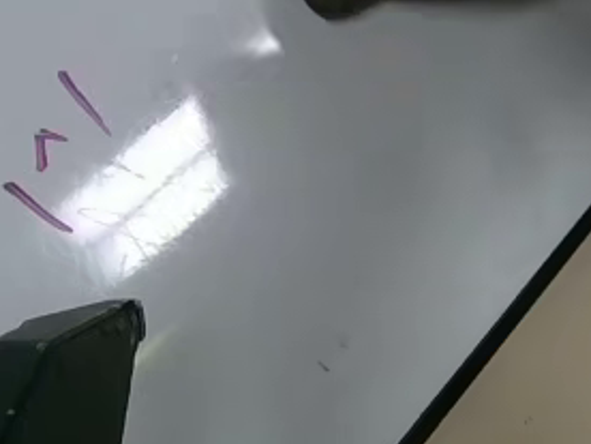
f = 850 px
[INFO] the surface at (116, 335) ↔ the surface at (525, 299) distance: 12.8 cm
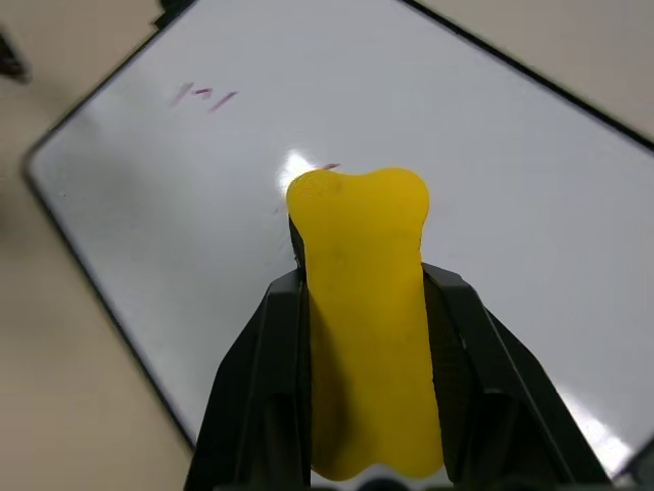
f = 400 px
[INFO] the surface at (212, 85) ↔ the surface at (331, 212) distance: 15.0 cm
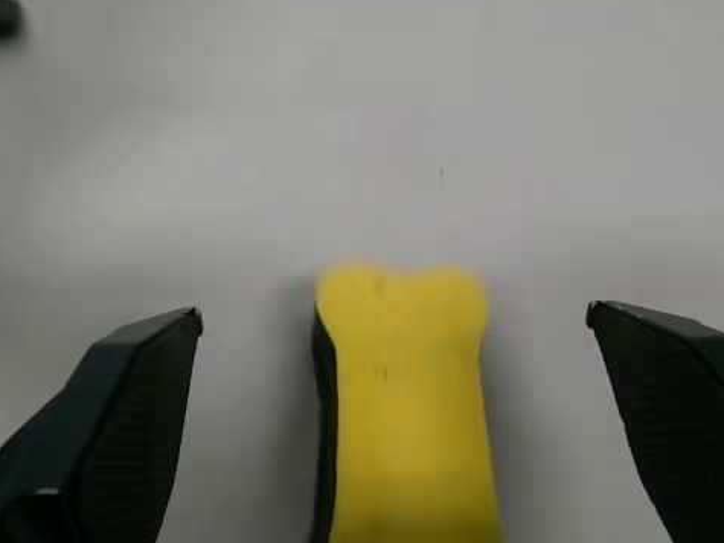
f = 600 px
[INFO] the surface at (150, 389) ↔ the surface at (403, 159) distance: 11.5 cm
